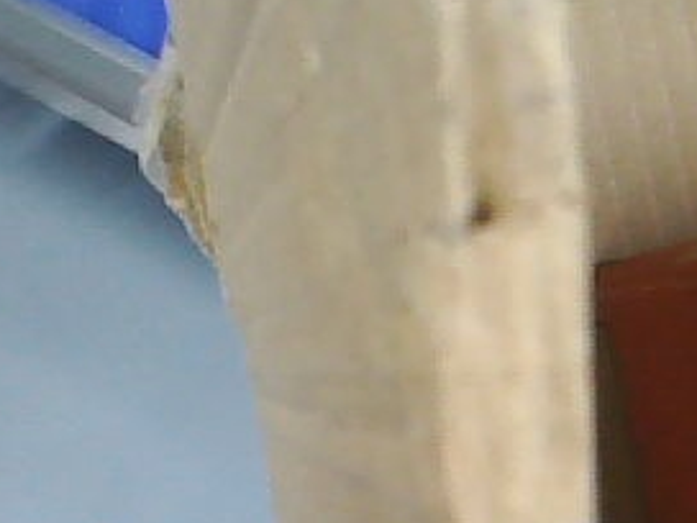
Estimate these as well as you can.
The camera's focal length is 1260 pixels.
(1) Quick one: depth of point <606, 452>? Measure in inches. Just the number.
Solution: 9.9
(2) Length of the straight line joining point <321, 183> and point <606, 452>? Measure in inches. Just the number.
Solution: 6.5
(3) Does point <321, 183> lie beyond 7 in of the camera?
Solution: No.
(4) So how far away from us is point <342, 173> in this picture? Measure in inches. Just the number.
Solution: 3.7
(5) Which sits further from the lens, point <598, 203> or point <434, 344>?
Solution: point <598, 203>
(6) Measure how far point <342, 173> and point <598, 203> are from each other. Measure in inches. Just the number.
Solution: 7.4
